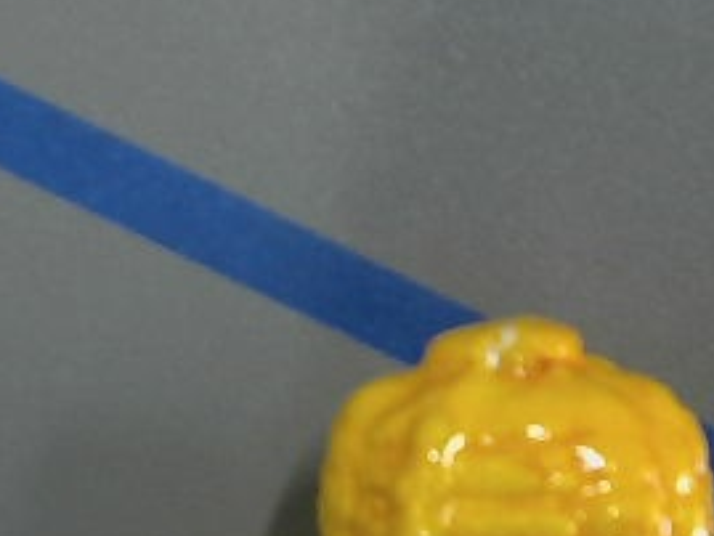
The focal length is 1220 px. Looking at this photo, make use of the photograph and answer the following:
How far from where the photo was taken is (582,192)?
0.152 meters

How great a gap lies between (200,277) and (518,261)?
0.131 ft

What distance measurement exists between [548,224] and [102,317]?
0.057m

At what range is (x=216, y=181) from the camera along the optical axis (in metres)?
0.153

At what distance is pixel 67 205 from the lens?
15.3cm

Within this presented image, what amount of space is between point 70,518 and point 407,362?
4.7 cm

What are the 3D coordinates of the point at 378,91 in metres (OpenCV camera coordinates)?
(0.003, -0.022, 0.152)

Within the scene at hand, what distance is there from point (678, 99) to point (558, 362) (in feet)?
0.138

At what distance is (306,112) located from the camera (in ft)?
0.499

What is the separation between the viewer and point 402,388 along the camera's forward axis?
0.131 m

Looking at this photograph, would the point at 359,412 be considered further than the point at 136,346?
No

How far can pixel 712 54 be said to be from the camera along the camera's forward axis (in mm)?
151

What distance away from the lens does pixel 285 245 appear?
153 mm

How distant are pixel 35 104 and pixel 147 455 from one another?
0.046 metres

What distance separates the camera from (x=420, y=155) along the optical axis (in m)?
0.152

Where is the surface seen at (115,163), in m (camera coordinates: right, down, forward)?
(-0.030, -0.013, 0.153)

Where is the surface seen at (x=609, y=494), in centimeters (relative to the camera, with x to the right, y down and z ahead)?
(2.5, 2.2, 11.9)

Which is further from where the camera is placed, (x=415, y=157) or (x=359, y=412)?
(x=415, y=157)

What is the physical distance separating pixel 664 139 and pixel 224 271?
0.189ft

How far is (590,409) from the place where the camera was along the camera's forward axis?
123mm
